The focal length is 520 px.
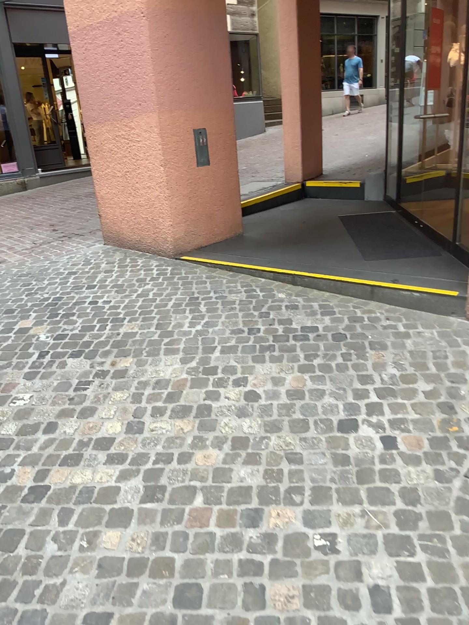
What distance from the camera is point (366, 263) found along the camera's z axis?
3.76m

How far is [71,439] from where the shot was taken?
7.78ft

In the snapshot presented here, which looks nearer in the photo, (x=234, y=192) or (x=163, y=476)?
(x=163, y=476)

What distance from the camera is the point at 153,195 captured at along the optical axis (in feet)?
14.4

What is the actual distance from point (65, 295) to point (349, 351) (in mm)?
2179

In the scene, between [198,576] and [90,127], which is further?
[90,127]

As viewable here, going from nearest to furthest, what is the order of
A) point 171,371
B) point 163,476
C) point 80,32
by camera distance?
1. point 163,476
2. point 171,371
3. point 80,32

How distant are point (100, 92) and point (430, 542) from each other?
13.5ft

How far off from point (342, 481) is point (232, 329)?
1377 mm

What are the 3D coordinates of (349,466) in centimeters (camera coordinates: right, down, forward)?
(46, 64, 205)

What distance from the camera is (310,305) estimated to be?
3.37 meters

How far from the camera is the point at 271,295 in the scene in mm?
3562

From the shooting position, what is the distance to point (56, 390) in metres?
2.74

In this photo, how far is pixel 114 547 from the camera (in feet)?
5.94

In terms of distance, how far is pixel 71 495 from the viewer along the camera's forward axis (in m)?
2.05

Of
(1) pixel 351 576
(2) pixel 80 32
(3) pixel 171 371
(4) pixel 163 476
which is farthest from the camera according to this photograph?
(2) pixel 80 32

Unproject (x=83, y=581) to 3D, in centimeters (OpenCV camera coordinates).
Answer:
(-49, 90, 170)

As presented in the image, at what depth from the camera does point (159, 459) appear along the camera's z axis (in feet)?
7.20

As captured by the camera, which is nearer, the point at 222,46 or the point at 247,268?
the point at 247,268

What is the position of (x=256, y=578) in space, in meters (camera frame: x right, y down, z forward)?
(0.07, 0.87, 1.65)

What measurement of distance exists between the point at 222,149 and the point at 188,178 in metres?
0.46

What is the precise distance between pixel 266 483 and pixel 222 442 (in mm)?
318

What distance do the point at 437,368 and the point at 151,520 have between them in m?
1.56
